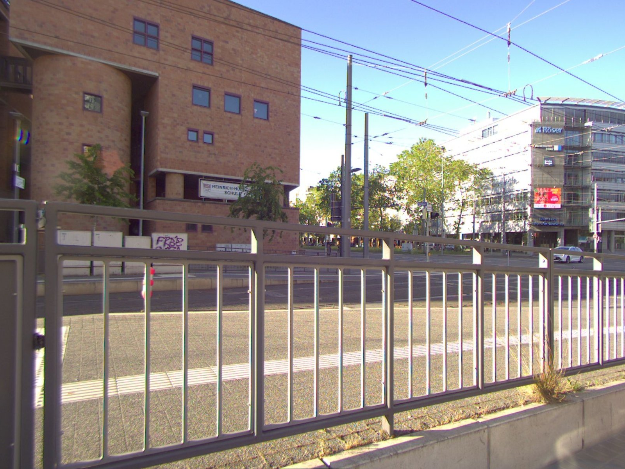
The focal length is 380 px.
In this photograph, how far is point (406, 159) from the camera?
7242cm

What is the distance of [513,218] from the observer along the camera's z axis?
69.2 m

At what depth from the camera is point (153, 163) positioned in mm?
28398

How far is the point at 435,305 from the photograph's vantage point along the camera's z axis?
329 inches

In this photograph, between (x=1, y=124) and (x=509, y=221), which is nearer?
(x=1, y=124)

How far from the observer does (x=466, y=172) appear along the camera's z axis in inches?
2443

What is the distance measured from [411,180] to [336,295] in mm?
62288

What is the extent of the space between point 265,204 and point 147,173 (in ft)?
36.5

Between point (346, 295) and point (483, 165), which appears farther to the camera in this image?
point (483, 165)

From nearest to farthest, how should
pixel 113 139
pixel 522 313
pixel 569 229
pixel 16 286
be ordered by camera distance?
1. pixel 522 313
2. pixel 16 286
3. pixel 113 139
4. pixel 569 229

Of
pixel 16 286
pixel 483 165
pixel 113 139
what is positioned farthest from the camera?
pixel 483 165

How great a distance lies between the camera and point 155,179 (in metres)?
34.0

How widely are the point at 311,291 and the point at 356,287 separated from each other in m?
1.56

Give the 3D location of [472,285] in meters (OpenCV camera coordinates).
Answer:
(5.10, 1.58, 12.23)

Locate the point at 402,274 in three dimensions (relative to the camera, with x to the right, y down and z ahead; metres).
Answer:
(3.78, 1.60, 16.08)

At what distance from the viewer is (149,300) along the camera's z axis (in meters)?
8.63

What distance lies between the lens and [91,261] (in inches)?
479

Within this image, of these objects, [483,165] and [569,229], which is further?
[569,229]

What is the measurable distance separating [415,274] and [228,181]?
19564 mm

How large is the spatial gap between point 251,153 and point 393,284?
22674mm

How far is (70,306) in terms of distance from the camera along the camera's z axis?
779 centimetres

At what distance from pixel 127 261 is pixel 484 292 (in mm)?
11126

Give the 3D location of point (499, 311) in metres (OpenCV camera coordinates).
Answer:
(3.09, 1.22, 6.34)
